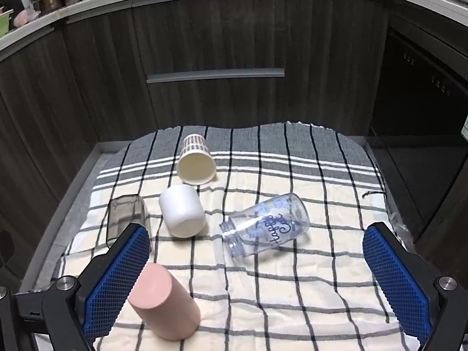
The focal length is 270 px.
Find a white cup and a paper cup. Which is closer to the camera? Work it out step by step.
White cup: pixel (181, 209), depth ~ 38.6 cm
Paper cup: pixel (196, 165), depth ~ 48.9 cm
Comparison: 38.6 < 48.9
Answer: white cup
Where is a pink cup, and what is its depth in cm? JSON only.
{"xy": [159, 299], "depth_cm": 23.2}
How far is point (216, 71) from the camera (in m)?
1.07
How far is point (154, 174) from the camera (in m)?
0.53
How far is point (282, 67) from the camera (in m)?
1.05
